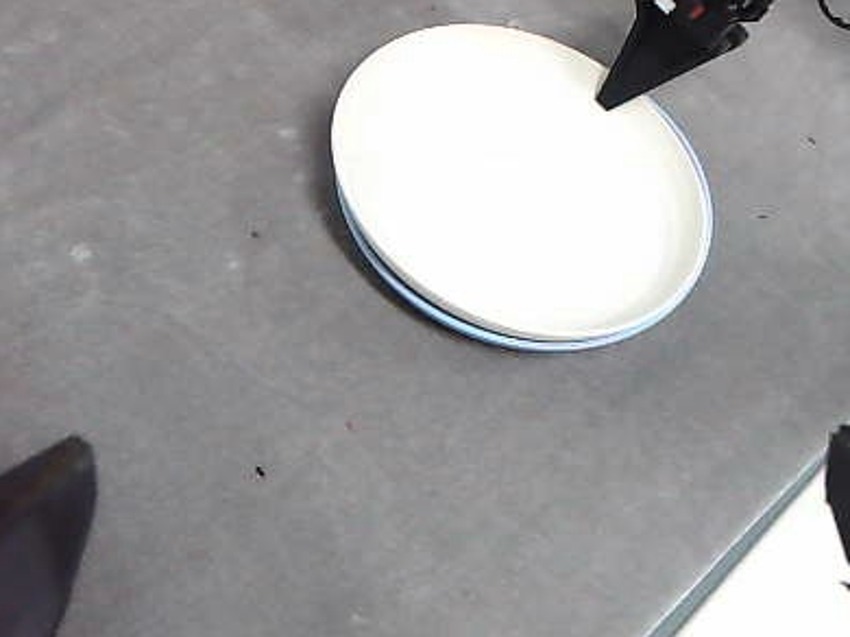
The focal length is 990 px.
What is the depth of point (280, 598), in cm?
39.1
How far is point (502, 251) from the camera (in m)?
0.499
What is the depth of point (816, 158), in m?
0.609
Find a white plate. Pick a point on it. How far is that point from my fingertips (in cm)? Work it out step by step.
Where the fingertips would meet: at (473, 459), depth ≈ 12.3 cm
White plate: at (543, 214), depth ≈ 52.4 cm
Forward = object depth - fingertip depth = 52.4 - 12.3 = 40.1 cm
Right of the fingertips ≈ 4.1 cm
Down from the fingertips ≈ -3.3 cm
Total distance = √(forward² + right² + down²) = √(40.1² + 4.1² + (-3.3)²) = 40.4 cm
